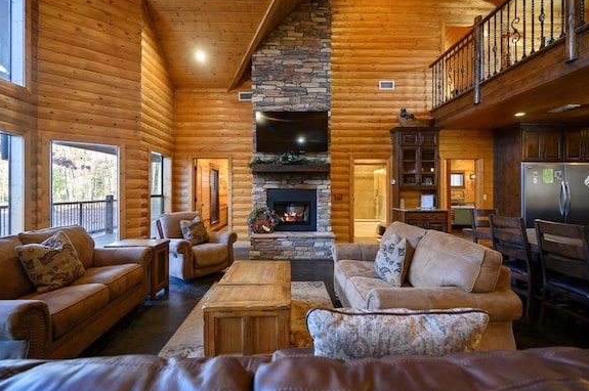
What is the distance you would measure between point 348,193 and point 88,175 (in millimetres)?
5043

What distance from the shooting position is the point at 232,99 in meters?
6.79

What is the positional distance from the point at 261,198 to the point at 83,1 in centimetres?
431

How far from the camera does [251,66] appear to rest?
6.20m

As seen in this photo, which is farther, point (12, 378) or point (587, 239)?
point (587, 239)

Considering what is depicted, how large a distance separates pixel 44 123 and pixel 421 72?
7121mm

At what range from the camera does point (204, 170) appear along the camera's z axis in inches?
296

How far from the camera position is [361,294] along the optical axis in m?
2.27

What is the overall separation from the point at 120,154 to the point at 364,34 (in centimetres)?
562

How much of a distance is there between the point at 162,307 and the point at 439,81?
257 inches

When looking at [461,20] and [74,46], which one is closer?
[74,46]

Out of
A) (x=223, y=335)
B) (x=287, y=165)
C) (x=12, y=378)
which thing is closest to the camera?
(x=12, y=378)

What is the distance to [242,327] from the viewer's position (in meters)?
2.08

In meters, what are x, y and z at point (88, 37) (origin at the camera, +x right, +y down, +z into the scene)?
(-3.30, -2.54, 4.55)

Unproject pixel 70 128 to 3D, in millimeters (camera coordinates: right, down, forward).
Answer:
(-3512, -1052, 4469)

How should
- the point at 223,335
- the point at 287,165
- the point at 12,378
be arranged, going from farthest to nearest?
1. the point at 287,165
2. the point at 223,335
3. the point at 12,378

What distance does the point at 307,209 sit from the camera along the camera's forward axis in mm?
5865

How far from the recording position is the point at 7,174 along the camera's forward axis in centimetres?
392

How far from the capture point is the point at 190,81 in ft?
21.5

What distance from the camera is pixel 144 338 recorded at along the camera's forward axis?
255cm

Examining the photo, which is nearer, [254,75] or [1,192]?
[1,192]

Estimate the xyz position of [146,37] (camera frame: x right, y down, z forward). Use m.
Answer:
(-2.71, -2.91, 5.23)

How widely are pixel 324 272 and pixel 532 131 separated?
15.5 ft
